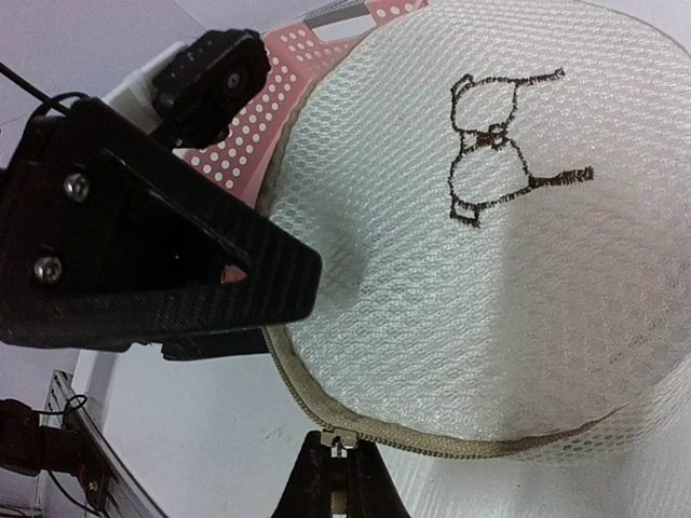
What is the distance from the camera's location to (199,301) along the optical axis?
0.077 m

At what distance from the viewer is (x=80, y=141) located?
7.5 centimetres

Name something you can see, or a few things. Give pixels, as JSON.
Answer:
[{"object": "laundry bag", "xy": [486, 303]}, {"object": "zipper", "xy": [454, 445]}]

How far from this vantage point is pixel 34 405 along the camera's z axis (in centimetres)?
47.4

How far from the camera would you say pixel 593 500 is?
0.127m

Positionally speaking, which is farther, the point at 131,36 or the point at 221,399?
the point at 131,36

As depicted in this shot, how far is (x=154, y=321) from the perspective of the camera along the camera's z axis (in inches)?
2.94

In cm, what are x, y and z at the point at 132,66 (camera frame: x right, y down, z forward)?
(-39.8, -37.5, 57.4)

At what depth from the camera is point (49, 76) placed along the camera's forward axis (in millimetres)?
448

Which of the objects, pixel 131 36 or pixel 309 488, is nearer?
pixel 309 488

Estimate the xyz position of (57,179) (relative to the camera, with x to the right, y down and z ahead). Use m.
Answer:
(-0.070, -0.020, 0.073)

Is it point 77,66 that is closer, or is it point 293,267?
point 293,267

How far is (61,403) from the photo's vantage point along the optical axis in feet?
1.534

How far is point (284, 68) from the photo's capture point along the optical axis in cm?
38.0

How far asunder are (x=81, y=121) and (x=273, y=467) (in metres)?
0.251

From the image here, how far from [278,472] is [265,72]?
254 millimetres

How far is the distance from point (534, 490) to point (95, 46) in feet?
2.734

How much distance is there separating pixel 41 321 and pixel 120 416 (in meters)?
0.418
